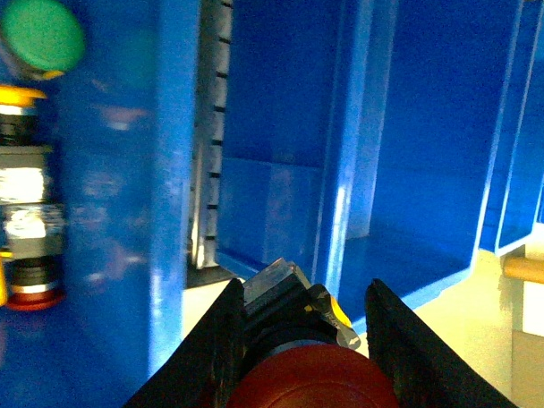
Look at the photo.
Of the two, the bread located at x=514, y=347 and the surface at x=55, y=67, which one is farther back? I don't see the bread anywhere in the frame.
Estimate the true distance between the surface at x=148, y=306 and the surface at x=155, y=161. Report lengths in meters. approximately 0.069 m
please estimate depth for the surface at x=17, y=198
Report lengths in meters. approximately 0.235 m
